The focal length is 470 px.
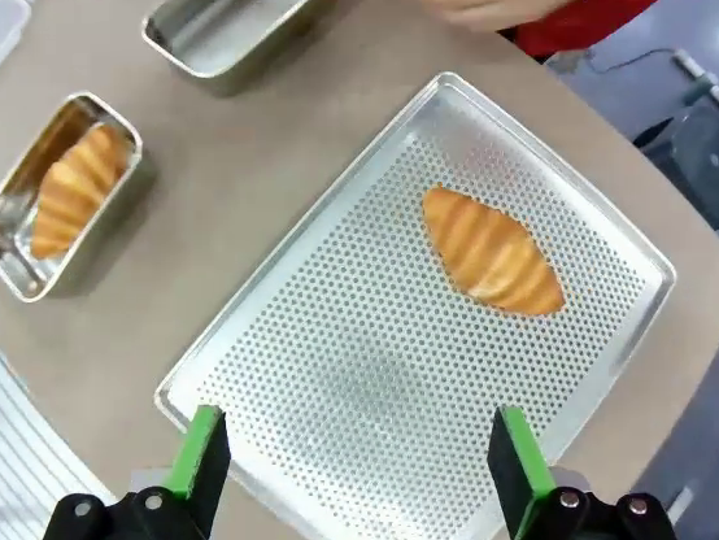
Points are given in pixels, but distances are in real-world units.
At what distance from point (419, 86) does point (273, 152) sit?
0.506 ft

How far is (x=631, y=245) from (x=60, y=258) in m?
0.559

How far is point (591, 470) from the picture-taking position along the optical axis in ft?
1.228

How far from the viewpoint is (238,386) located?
387 mm

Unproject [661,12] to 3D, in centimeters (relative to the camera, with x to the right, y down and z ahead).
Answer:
(124.7, -108.0, 145.2)

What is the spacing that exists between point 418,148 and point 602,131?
0.646 ft

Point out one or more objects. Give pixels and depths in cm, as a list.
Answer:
- empty rectangular steel container (236,14): 44.2 cm

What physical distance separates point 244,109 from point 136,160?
0.392ft

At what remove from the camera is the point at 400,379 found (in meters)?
0.387

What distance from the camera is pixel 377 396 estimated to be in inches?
15.18

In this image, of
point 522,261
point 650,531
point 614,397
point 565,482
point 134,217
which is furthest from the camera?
point 134,217

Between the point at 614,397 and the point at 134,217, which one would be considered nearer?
the point at 614,397

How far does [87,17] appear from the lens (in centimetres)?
44.9

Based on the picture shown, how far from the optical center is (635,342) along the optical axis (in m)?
0.384

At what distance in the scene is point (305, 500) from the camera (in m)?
0.372

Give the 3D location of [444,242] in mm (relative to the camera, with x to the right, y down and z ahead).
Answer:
(69, -23, 379)

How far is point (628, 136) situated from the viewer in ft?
4.500
